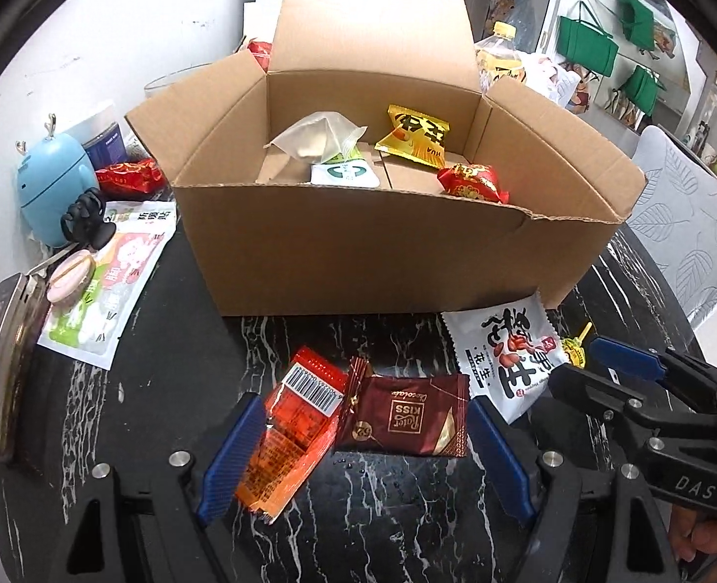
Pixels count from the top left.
camera-to-spot at pixel column 160, row 433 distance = 116 mm
the brown chocolate wrapper near column 406, row 416 camera distance = 126 mm
range to the cardboard box near column 365, row 259 = 131 mm
the spot at pixel column 185, row 444 z-depth = 115 mm
camera range to the overlapping orange packet near column 291, row 440 = 120 mm
measured depth of the spot at pixel column 419, row 72 = 255 mm
